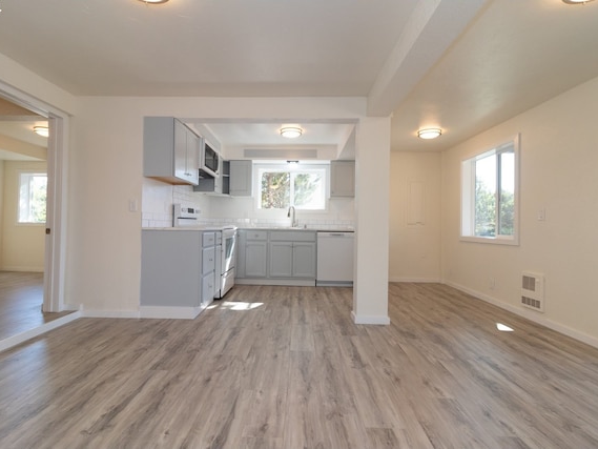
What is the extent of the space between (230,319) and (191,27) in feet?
8.26

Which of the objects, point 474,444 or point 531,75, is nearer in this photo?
point 474,444

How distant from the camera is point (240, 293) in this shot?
4.38m

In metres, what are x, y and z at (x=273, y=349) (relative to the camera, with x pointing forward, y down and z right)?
(2.43, 0.96, -0.20)

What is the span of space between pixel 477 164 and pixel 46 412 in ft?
17.6

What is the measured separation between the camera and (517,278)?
3663 millimetres

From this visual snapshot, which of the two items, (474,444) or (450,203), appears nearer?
(474,444)

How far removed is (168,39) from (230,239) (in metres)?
2.83

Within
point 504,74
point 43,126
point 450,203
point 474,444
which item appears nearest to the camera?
point 474,444

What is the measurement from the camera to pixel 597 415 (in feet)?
5.44

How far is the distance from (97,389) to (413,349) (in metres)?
2.17

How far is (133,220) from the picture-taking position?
318cm

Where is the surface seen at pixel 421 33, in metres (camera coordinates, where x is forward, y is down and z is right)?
(1.77, -1.06, 0.68)

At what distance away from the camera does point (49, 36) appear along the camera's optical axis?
7.04 ft

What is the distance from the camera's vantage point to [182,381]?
6.21ft

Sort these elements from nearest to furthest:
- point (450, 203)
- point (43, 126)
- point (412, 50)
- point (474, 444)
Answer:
point (474, 444), point (412, 50), point (43, 126), point (450, 203)

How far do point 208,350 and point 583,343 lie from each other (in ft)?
10.3

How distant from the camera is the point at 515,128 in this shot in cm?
368

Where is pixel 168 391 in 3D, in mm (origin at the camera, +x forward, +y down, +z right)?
(1767, 946, -740)

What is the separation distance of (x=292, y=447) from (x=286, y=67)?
2.55 meters

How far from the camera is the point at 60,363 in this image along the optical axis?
2.08m

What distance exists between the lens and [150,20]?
6.49 ft

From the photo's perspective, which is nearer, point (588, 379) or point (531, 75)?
point (588, 379)
